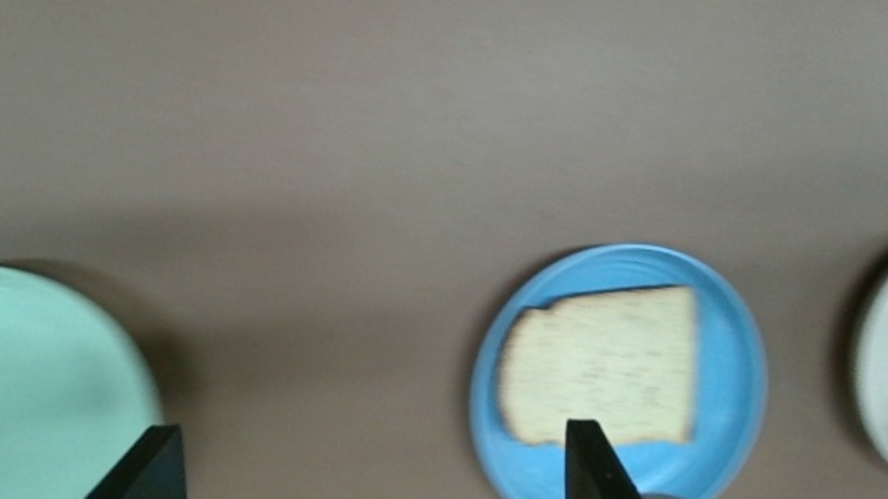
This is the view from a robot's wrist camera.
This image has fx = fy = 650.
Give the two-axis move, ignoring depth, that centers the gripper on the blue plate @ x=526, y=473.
Right 8.0 centimetres, down 14.3 centimetres
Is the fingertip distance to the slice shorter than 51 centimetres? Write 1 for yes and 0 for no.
1
